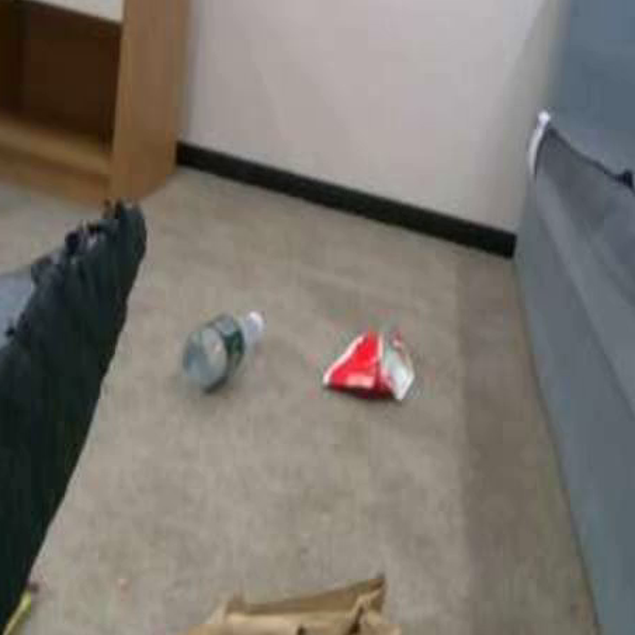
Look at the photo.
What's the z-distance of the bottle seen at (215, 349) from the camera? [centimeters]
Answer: 85.6 cm.
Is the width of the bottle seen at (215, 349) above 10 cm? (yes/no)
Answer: No.
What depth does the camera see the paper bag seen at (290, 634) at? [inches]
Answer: Its depth is about 20.1 in.
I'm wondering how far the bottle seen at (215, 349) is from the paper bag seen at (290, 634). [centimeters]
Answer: About 38.8 cm apart.
